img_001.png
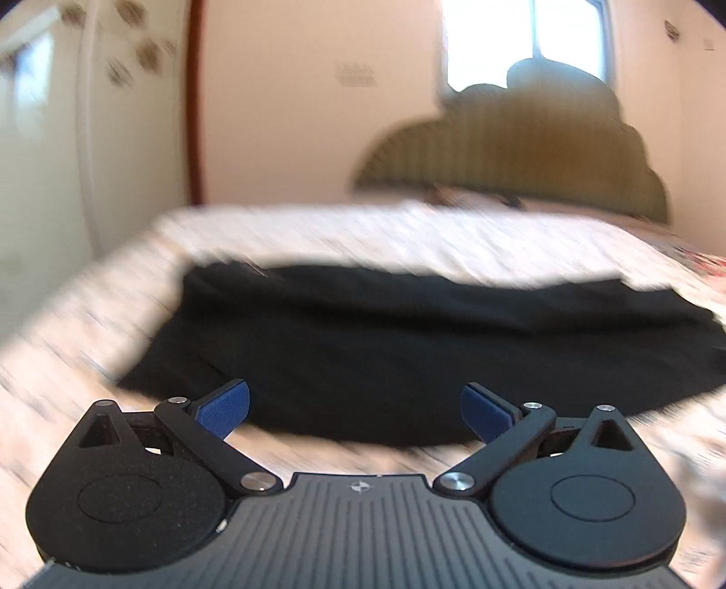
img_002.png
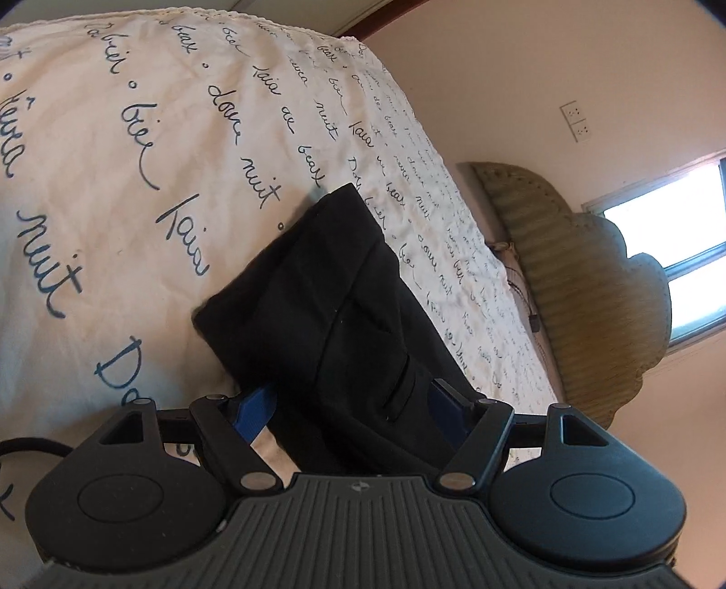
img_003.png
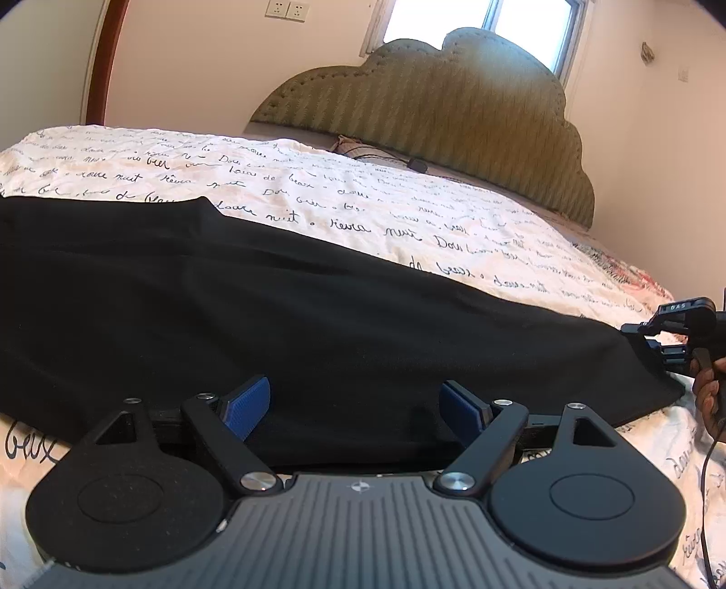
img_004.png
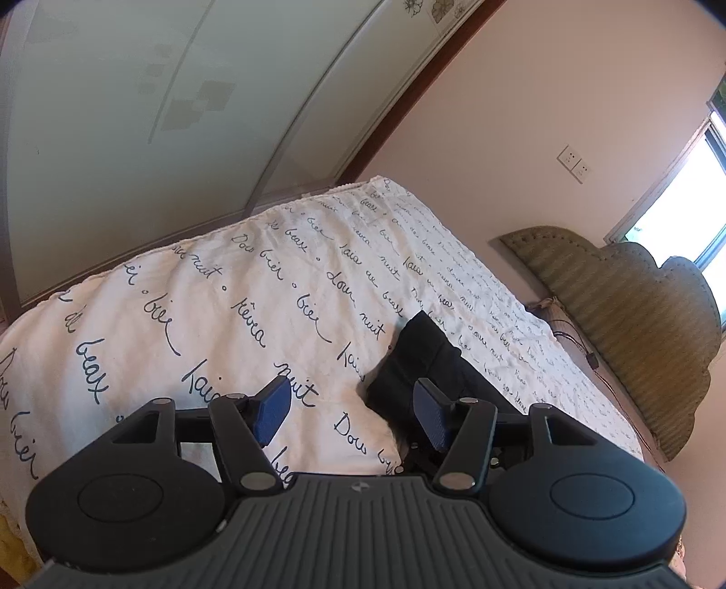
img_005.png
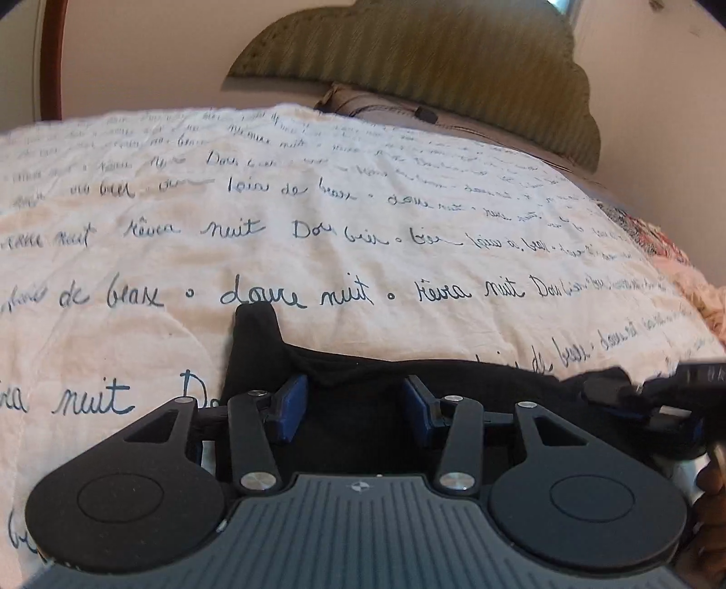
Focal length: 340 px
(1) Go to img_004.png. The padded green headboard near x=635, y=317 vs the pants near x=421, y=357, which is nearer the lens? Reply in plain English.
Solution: Between the padded green headboard near x=635, y=317 and the pants near x=421, y=357, the one that comes first in depth is the pants.
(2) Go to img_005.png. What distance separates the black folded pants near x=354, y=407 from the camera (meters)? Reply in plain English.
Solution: Measured from the camera, the black folded pants near x=354, y=407 is 0.13 m away.
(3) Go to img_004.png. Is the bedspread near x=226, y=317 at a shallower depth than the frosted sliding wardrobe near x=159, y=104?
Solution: yes
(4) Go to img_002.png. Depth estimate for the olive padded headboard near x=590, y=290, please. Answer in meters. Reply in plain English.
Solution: The distance between the lens and the olive padded headboard near x=590, y=290 is 1.37 m.
